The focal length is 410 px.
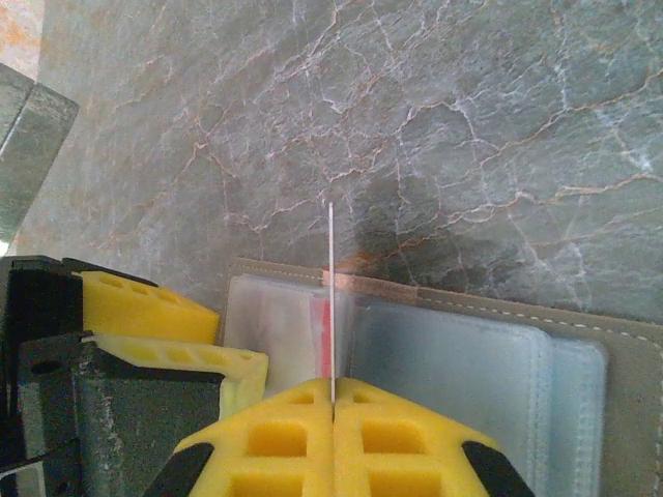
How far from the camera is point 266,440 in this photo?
0.072 metres

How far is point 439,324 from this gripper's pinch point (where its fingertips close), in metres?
0.037

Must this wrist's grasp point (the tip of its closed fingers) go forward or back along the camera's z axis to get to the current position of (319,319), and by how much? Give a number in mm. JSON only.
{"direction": "forward", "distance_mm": 45}

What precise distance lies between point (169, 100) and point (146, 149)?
0.126ft

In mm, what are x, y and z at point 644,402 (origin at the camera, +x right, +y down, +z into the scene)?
(64, 33, 83)

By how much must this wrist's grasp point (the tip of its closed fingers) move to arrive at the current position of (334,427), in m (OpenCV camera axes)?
(-0.001, -0.004, -0.025)

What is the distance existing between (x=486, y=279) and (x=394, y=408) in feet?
0.160

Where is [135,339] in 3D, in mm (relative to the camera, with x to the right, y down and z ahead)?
(-58, 27, 116)

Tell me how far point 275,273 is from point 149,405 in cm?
7.4

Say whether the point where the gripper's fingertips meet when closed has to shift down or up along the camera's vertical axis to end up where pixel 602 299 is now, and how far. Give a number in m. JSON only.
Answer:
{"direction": "up", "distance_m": 0.023}

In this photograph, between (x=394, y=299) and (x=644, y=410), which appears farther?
(x=394, y=299)

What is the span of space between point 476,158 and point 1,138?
114mm

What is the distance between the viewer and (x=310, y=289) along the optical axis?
145mm

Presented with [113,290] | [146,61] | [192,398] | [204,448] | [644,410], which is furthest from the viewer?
[146,61]

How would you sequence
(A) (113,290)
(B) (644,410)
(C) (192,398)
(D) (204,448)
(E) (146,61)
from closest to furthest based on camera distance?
(D) (204,448) → (B) (644,410) → (C) (192,398) → (A) (113,290) → (E) (146,61)

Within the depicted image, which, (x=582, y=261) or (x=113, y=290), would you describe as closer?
(x=582, y=261)

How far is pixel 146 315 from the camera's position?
157 mm

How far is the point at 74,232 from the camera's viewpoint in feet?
1.181

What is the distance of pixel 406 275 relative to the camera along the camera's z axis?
12.4cm

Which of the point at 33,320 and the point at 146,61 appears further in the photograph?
the point at 146,61

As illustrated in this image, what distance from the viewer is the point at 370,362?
127 mm

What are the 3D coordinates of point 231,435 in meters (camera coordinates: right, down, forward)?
(-0.017, 0.031, 0.066)

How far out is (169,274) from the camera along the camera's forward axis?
9.00 inches

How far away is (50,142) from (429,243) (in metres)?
0.100

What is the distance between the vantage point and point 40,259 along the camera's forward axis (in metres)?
0.139

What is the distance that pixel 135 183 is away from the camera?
0.895 feet

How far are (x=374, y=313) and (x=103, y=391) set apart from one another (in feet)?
0.253
